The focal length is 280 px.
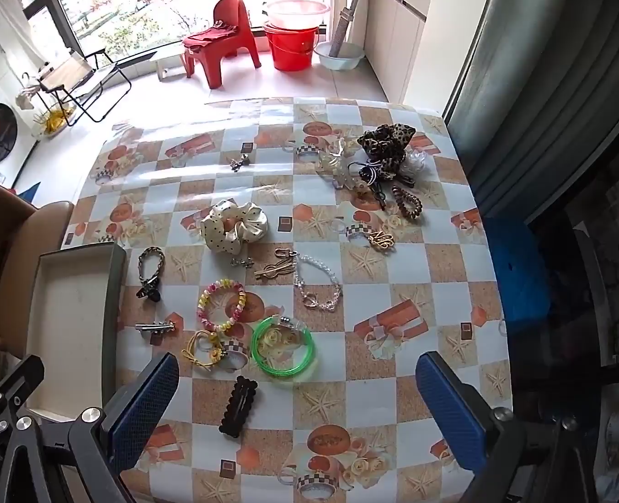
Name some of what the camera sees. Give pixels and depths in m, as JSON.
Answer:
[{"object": "tabletop", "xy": [395, 374], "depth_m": 0.329}]

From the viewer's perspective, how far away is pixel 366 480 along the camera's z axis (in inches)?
10.31

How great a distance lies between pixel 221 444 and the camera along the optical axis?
0.924 feet

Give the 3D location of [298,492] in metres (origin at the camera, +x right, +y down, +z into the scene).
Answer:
(-0.010, 0.295, 0.253)

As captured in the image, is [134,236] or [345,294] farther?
[134,236]

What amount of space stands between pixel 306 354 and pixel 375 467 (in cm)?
17.9

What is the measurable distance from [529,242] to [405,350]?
0.557 m

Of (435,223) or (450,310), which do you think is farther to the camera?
(435,223)

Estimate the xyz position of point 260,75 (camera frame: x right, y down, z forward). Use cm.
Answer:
(-29.7, -114.1, 153.6)

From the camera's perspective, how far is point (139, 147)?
49.1cm

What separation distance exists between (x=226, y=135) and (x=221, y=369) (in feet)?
1.363

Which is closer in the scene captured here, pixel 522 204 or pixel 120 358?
pixel 120 358

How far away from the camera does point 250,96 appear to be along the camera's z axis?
4.703 ft

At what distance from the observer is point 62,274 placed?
36.7cm

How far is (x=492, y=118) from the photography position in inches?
16.20

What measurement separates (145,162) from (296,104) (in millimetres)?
328

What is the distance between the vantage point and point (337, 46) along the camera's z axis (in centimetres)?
146.1

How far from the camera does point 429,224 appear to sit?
1.396 feet
